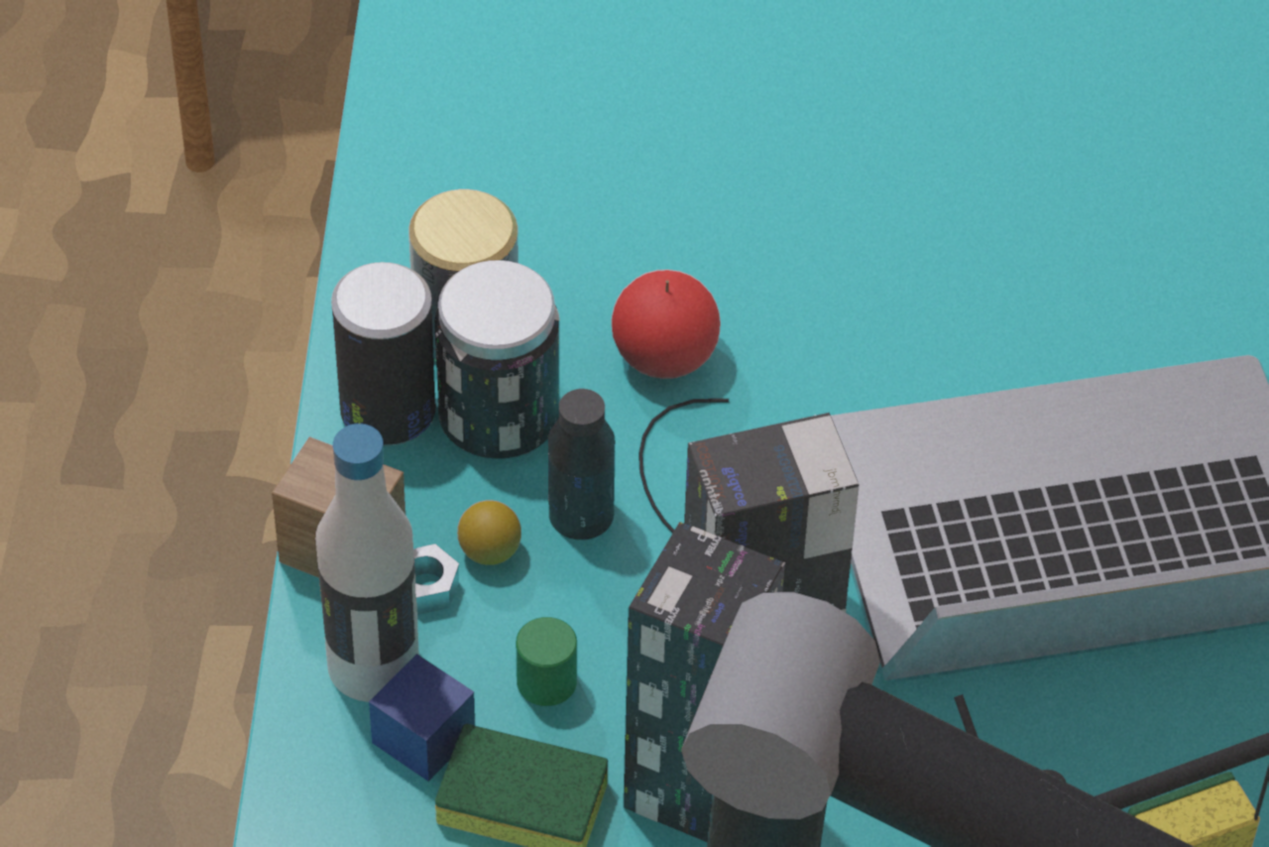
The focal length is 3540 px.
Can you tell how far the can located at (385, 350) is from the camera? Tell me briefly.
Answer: It's 2.33 m away.
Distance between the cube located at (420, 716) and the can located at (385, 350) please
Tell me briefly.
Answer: 0.26 m
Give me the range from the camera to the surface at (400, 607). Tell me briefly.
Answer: Somewhere near 2.22 m.
